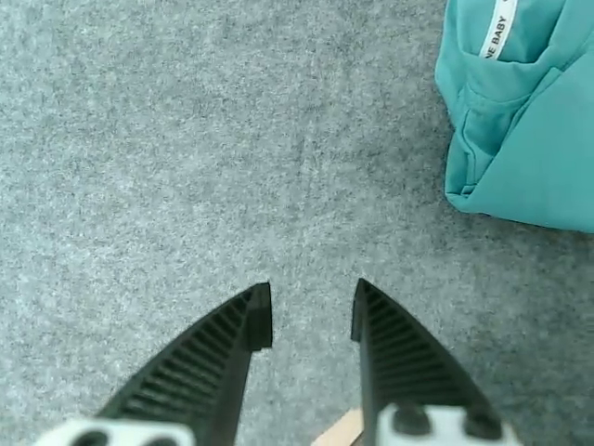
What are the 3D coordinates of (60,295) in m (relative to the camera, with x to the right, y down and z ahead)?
(-0.155, 0.047, 0.278)

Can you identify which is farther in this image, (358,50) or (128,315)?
(128,315)

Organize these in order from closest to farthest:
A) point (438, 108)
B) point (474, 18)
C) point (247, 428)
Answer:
point (474, 18), point (438, 108), point (247, 428)

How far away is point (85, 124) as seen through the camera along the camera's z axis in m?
0.270

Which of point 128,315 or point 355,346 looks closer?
point 355,346

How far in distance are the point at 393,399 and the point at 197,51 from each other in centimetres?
23.5

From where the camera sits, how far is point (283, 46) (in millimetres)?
247

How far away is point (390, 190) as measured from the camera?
24.1cm

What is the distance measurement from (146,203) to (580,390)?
0.275 metres

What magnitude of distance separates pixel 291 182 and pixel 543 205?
13.3 cm

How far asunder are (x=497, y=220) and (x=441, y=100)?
0.241ft

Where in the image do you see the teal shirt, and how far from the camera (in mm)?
(529, 121), 202 mm

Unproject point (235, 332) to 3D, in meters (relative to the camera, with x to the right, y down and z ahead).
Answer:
(-0.015, 0.028, 0.108)

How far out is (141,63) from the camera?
262 millimetres

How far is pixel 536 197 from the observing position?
20.8 centimetres

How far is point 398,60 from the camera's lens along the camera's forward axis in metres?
0.237

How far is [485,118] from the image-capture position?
0.211 m

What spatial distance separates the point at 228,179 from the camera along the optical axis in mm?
256
